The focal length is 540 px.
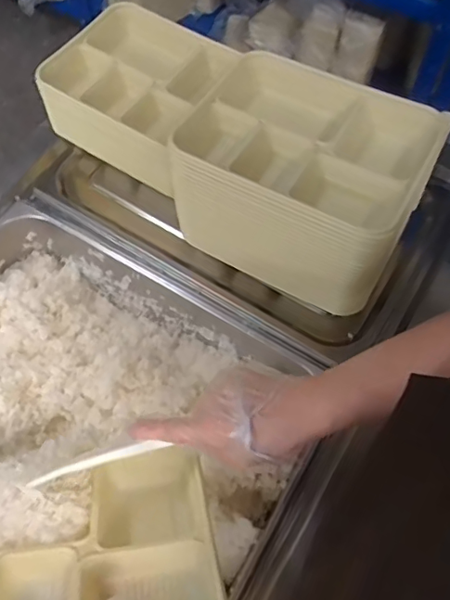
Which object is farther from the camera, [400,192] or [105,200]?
[105,200]

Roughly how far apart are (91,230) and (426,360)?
0.469 m

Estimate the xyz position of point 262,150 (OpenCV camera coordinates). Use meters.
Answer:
(0.040, -0.163, 0.585)

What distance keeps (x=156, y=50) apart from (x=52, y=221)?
0.286 metres

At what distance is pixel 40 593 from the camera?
44.8 centimetres

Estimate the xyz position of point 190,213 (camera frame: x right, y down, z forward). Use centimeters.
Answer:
(-3.9, -9.8, 61.2)

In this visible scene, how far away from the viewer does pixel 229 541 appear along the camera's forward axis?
1.936ft

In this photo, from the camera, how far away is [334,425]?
0.435 m

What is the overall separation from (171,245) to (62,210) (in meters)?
0.160

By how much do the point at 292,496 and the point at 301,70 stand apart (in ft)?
1.558

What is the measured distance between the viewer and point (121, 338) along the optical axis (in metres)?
0.751

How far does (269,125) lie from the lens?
1.890 ft

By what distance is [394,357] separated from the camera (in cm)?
43.9

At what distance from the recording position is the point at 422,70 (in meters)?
1.473

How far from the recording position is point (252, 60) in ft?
2.060

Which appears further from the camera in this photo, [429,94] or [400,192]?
[429,94]

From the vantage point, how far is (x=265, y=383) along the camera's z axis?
0.460 meters

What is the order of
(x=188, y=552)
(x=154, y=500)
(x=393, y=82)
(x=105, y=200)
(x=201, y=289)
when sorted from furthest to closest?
(x=393, y=82)
(x=105, y=200)
(x=201, y=289)
(x=154, y=500)
(x=188, y=552)

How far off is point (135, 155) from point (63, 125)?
0.126m

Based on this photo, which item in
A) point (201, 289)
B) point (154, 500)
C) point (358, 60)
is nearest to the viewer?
point (154, 500)

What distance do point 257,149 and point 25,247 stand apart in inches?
15.32

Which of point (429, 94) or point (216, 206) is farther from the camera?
point (429, 94)

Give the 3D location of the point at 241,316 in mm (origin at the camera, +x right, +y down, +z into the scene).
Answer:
(20, 19, 674)
